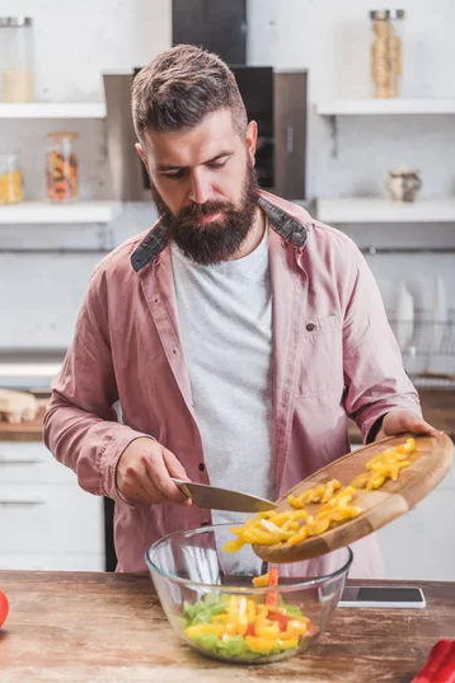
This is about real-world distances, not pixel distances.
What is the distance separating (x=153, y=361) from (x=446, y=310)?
6.57 feet

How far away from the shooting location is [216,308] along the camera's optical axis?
6.52ft

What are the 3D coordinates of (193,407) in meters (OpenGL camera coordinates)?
(-0.06, -0.12, -1.97)

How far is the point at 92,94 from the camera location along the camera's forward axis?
370 cm

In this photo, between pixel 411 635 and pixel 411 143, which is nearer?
pixel 411 635

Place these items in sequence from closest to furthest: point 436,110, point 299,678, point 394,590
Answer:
1. point 299,678
2. point 394,590
3. point 436,110

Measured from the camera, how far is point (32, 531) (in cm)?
332

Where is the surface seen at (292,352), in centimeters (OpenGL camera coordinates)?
(12, -2, -195)

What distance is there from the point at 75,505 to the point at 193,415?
1481 millimetres

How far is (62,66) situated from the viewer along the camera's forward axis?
145 inches

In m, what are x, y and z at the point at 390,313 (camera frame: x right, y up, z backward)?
(0.57, 0.10, -3.71)

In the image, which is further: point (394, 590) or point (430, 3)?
point (430, 3)

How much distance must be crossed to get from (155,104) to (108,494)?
659mm

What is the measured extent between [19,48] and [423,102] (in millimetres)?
1336

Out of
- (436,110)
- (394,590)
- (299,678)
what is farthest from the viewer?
(436,110)

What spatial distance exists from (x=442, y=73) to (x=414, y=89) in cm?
11

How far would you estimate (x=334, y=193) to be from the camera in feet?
12.2

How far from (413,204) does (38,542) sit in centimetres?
162

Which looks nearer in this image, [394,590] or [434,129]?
[394,590]

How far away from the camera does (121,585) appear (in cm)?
178

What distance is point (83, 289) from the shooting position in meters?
3.82

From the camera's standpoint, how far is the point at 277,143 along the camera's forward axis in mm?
3508

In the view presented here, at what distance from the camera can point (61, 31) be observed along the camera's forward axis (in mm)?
3652
